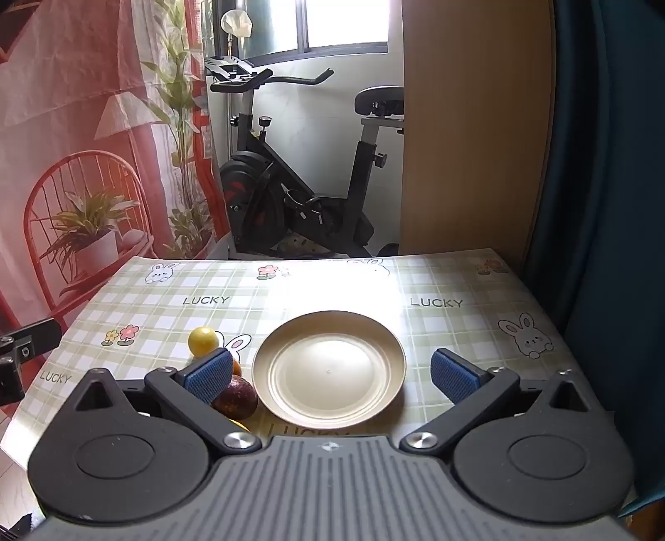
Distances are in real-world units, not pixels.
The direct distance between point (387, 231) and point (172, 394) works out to 1.463 meters.
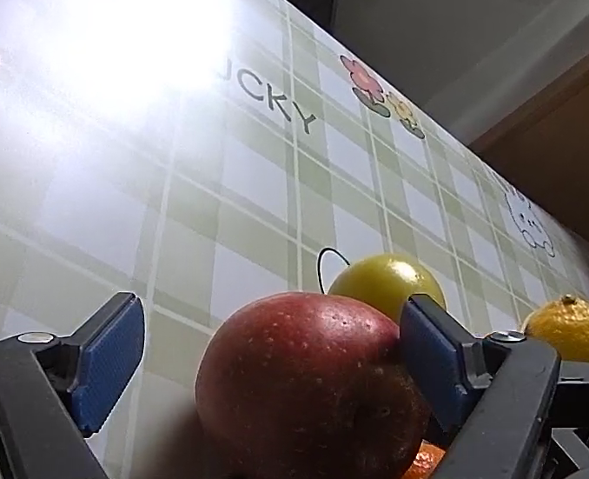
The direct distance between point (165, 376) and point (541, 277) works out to 0.366 meters.
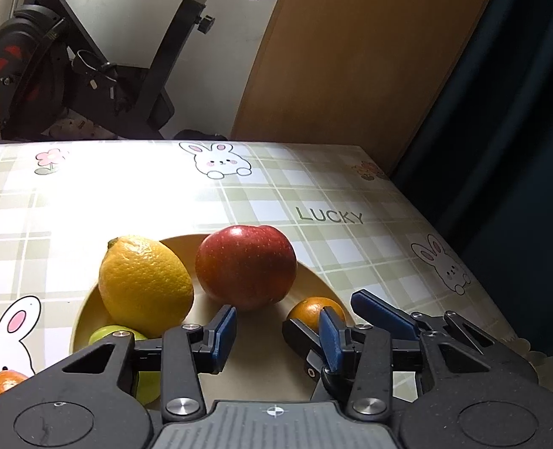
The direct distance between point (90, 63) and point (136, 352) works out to 0.787 meters.
